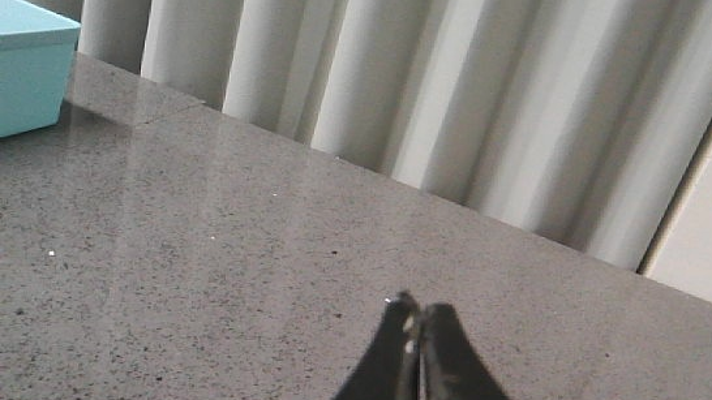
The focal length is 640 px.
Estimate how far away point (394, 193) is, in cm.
73.6
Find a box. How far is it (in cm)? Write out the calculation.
Location: (39, 37)
Endpoints: (40, 8), (40, 127)
Span in the image = 127 − 8 = 119 px
Real span ≈ 11.3 cm
Distance = focal length × real span / span in the image = 640 × 11.3 / 119 = 60.8 cm
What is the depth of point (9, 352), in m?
0.364
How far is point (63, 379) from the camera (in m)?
0.358
